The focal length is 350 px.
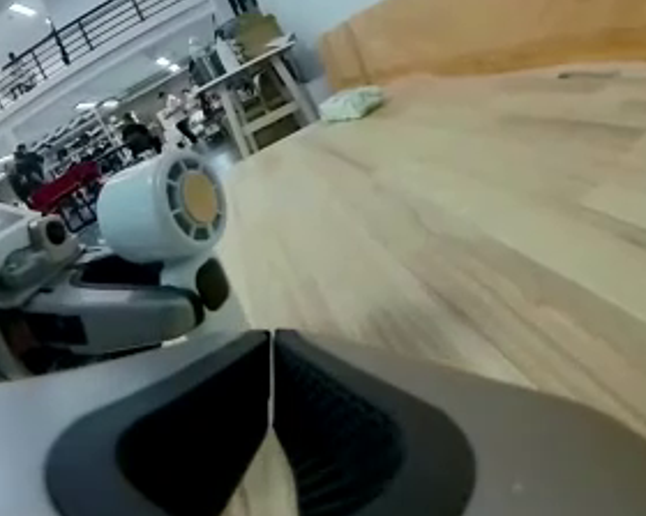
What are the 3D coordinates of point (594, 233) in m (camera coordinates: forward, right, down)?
(0.254, 0.219, -0.008)

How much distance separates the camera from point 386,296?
0.316 m

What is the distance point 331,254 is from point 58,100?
20.903ft

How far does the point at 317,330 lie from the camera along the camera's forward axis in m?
0.315

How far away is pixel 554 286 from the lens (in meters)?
0.241

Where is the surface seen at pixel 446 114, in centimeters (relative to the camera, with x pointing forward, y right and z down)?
(60.7, 24.0, -26.0)

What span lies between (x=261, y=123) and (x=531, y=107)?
1.714 meters

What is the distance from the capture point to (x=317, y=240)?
0.443 meters

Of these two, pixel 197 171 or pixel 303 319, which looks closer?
pixel 197 171

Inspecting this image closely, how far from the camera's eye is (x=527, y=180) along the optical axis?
34.8 cm

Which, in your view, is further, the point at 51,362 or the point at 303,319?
the point at 303,319

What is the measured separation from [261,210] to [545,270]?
45.7 cm

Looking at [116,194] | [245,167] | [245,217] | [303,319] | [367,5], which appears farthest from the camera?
[367,5]

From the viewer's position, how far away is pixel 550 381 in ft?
0.639

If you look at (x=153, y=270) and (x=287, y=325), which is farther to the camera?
(x=287, y=325)

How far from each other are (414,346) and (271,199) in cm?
44.2

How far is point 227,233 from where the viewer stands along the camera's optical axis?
1.925 ft

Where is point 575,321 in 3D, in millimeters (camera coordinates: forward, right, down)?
(213, 163, 48)

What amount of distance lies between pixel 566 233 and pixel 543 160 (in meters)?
0.136

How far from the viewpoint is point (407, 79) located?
39.58 inches

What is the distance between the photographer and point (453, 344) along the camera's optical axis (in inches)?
9.75

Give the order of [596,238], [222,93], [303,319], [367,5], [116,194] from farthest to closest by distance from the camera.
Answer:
[222,93]
[367,5]
[303,319]
[596,238]
[116,194]

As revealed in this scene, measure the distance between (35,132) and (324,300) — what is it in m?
6.565
